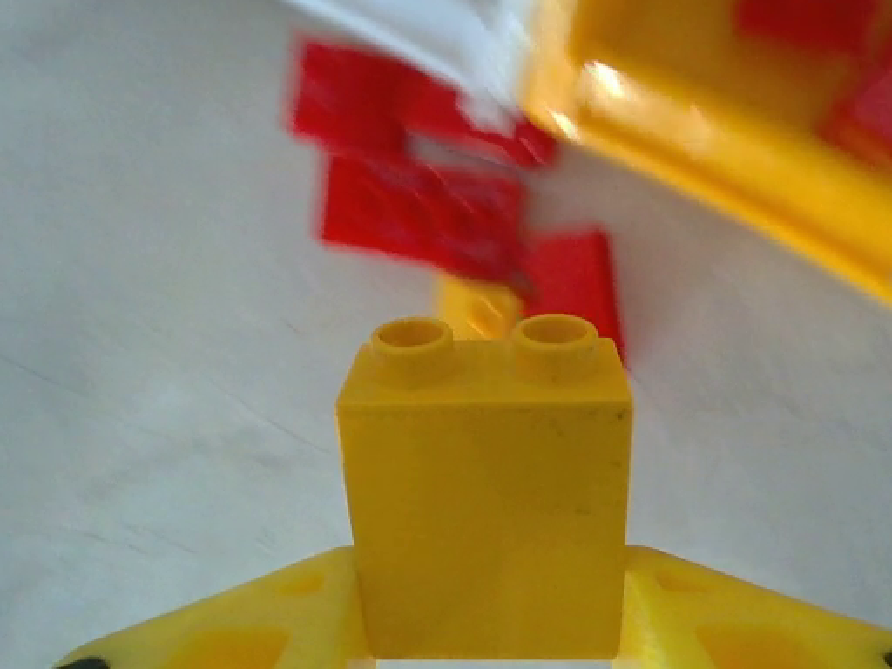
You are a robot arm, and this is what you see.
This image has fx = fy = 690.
The yellow brick at pixel [485, 450] has a width of 3.1 centimetres.
The camera sees the yellow brick at pixel [485, 450] at a depth of 7.4 centimetres.
